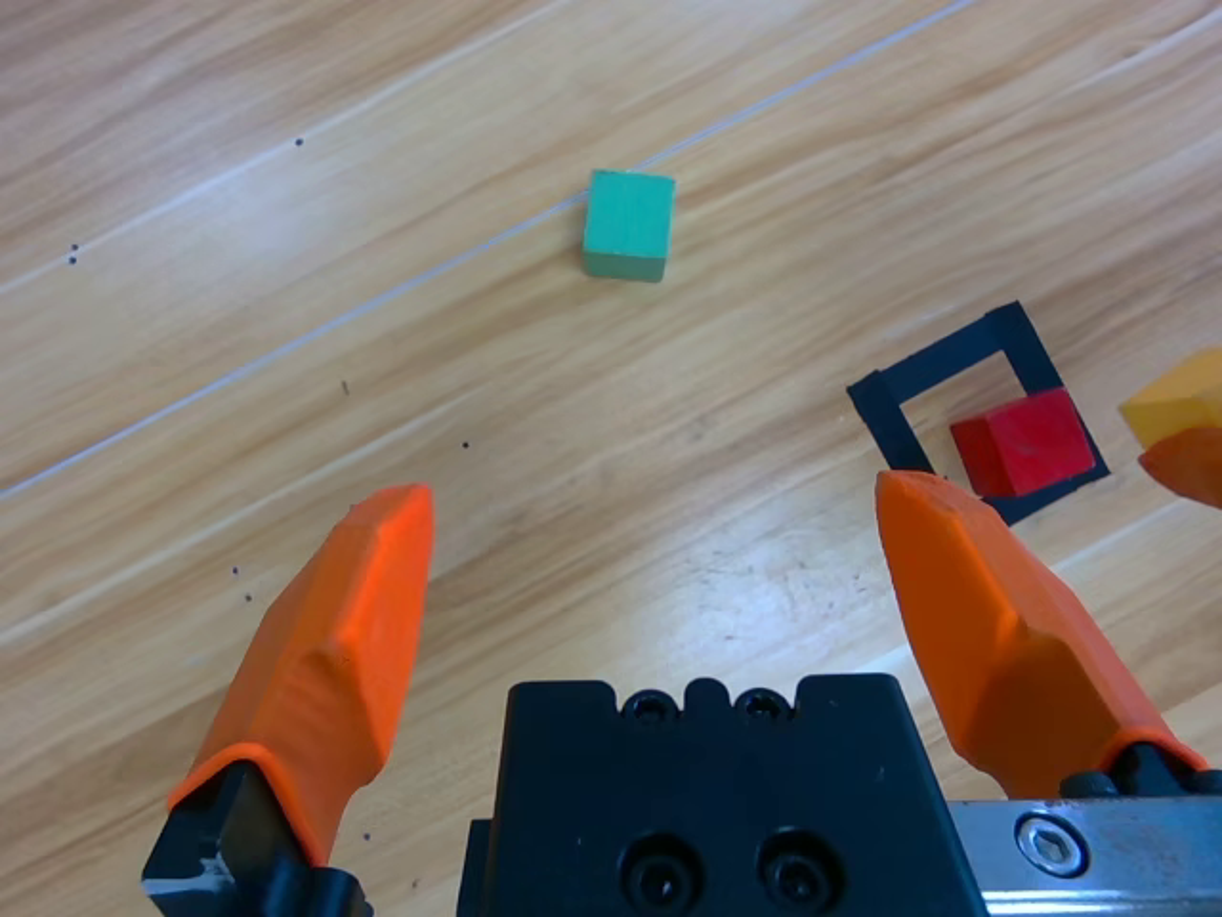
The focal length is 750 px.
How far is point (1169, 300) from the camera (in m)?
0.389
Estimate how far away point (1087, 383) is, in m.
0.388
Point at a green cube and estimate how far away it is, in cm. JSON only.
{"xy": [631, 214], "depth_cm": 35.3}
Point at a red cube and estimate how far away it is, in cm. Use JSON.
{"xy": [1028, 444], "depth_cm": 34.6}
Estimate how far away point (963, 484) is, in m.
0.385
